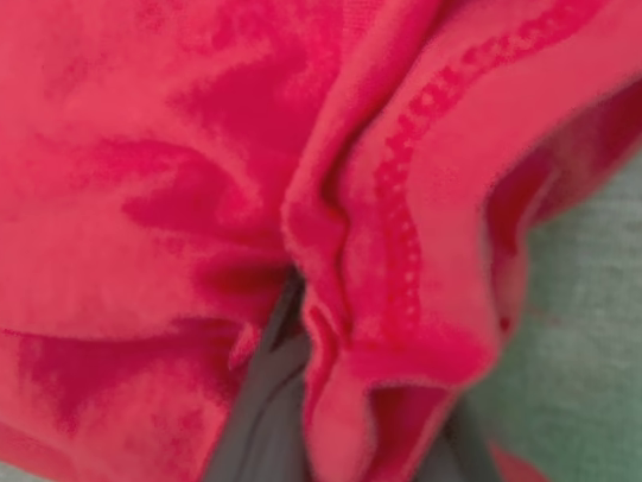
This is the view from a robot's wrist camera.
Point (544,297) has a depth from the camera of 0.085 m.
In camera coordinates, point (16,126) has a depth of 0.117 m.
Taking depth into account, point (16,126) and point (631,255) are 0.114 m apart.
